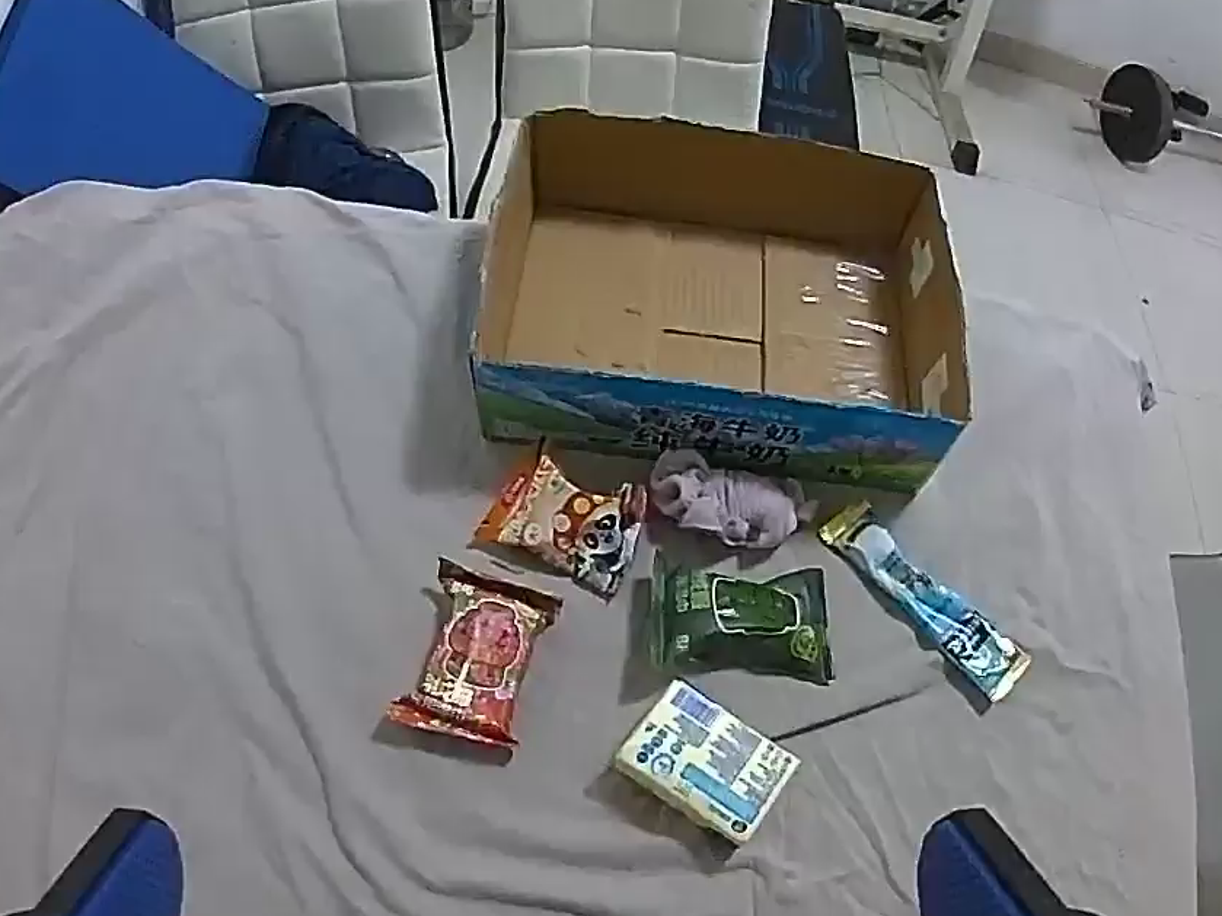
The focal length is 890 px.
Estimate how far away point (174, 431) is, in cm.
62.2
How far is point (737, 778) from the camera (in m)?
0.481
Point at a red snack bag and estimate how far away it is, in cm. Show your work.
Position in the image: (474, 663)
Opposite edges: (448, 736), (500, 580)
Size in the image = sqrt((500 - 448)^2 + (736 - 580)^2) = 164 px
True size ≈ 10.3 cm
Distance from the camera = focal length * true size / size in the image = 890 * 10.3 / 164 = 55.9 cm
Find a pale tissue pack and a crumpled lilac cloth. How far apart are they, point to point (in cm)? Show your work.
Pale tissue pack: at (707, 760), depth ≈ 48.7 cm
Crumpled lilac cloth: at (726, 503), depth ≈ 57.2 cm
Difference across the image ≈ 15.1 cm
Depth difference = 57.2 - 48.7 = 8.5 cm
Total distance = sqrt(difference across the image^2 + depth difference^2) = sqrt(15.1^2 + 8.5^2) = 17.3 cm
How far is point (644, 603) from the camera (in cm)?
57.3
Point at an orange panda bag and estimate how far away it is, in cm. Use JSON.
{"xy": [561, 524], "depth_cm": 56.8}
